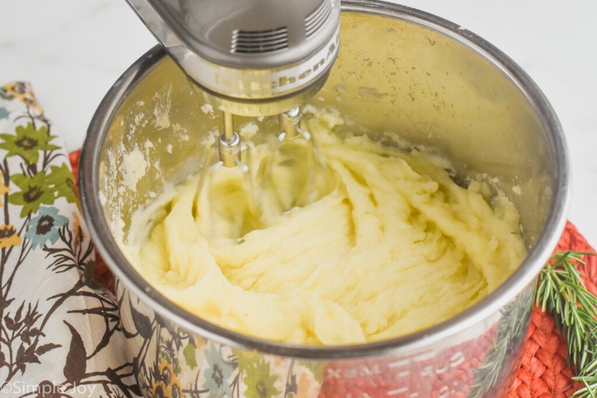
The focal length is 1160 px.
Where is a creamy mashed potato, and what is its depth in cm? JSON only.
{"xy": [327, 246], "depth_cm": 59.9}
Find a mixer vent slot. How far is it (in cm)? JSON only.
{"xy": [259, 41], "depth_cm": 45.5}
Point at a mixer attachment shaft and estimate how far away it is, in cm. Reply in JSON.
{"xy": [229, 143], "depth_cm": 55.5}
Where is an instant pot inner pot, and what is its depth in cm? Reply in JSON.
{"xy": [371, 101], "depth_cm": 63.4}
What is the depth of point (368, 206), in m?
0.61
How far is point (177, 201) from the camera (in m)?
0.62
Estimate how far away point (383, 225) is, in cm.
60.3
